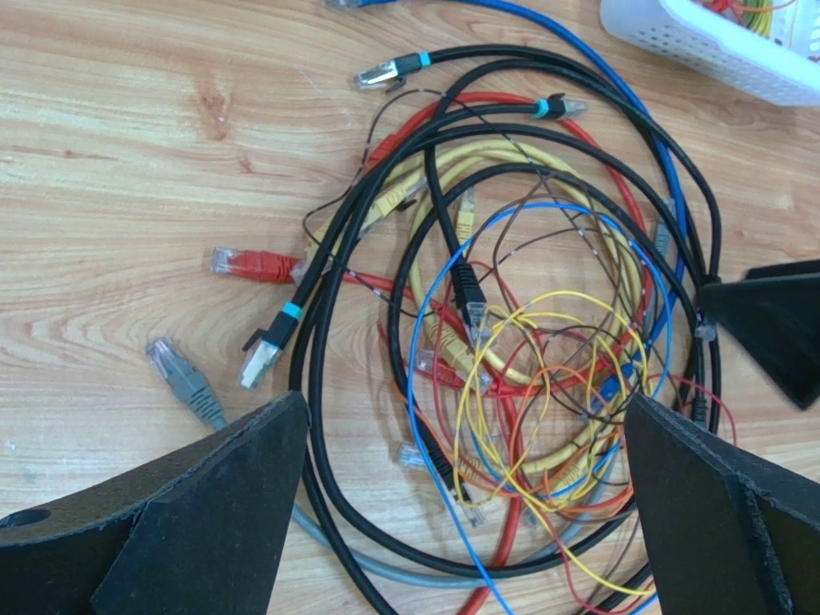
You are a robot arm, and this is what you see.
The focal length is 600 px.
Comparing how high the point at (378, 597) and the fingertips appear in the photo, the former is lower.
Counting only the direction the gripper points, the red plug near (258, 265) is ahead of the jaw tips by 12 cm.
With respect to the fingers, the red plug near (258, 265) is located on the left.
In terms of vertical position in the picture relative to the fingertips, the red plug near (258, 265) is further up.
